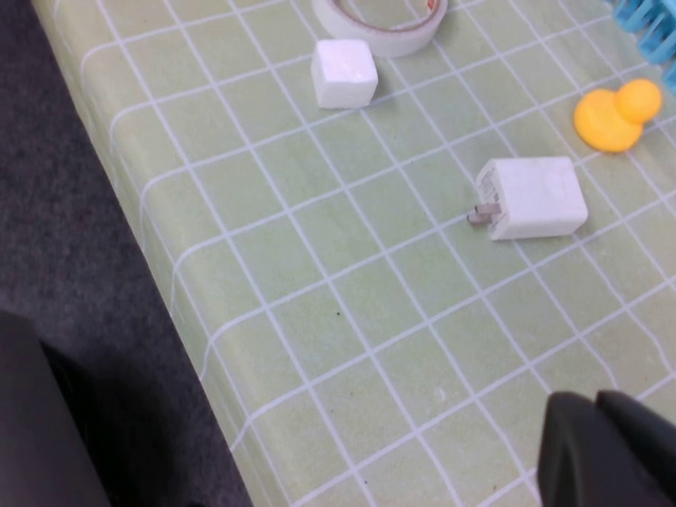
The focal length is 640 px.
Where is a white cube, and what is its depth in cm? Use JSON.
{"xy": [343, 68], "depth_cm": 38.3}
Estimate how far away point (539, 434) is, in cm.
34.4
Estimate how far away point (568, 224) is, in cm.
37.8
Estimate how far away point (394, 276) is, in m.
0.36
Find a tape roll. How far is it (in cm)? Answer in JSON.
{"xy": [391, 42], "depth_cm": 41.8}
